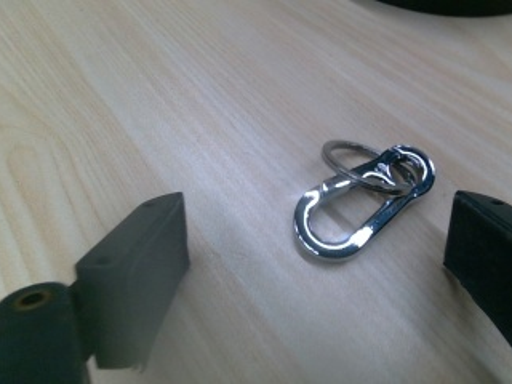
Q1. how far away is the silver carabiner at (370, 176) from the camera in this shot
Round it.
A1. Around 11 centimetres

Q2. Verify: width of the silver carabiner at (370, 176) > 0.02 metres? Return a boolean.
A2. True

